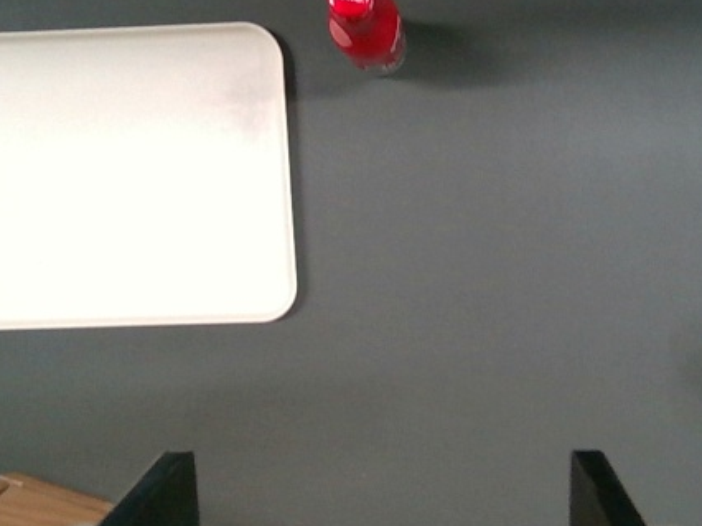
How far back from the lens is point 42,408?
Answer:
It's roughly 64.7cm from the lens.
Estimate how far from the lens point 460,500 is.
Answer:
Maybe 61.8cm.
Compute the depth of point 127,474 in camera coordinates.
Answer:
64.9cm.
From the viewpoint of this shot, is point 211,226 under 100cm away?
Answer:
Yes.
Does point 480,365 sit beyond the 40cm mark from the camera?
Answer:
Yes.
